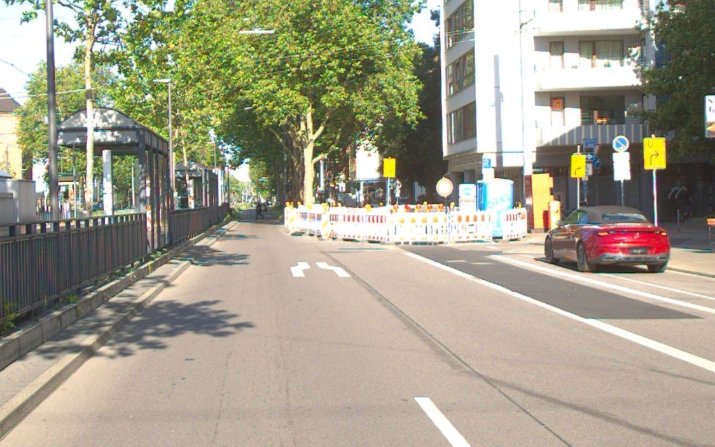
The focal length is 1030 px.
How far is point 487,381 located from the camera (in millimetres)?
8979

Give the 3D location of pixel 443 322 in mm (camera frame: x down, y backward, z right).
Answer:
(1204, -13252, 1086)

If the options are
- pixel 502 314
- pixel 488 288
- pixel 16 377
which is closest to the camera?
pixel 16 377

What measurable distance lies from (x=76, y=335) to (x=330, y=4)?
4908 centimetres

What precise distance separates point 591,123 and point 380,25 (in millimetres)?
17949

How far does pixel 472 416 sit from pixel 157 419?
2.26 metres

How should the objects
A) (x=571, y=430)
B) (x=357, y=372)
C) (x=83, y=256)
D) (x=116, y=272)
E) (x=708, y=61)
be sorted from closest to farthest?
(x=571, y=430), (x=357, y=372), (x=83, y=256), (x=116, y=272), (x=708, y=61)

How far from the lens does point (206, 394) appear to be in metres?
8.16

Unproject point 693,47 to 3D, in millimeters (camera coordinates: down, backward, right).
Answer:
(-6652, -41626, 13216)

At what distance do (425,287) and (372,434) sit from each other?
11462 mm

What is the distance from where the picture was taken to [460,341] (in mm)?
11508

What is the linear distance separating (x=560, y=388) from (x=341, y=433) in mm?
2706

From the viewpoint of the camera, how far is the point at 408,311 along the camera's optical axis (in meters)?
14.5

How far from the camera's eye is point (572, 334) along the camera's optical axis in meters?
12.3

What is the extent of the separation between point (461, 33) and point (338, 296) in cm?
4460

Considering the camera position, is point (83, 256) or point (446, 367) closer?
point (446, 367)

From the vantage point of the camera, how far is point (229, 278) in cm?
2002

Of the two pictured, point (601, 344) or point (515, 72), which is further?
point (515, 72)

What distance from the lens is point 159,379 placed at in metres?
8.83

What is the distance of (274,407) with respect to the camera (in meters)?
7.66

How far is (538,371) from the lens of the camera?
9.66 meters

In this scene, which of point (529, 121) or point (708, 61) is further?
point (529, 121)

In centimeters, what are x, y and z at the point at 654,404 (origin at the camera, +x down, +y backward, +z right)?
(132, -812, 227)
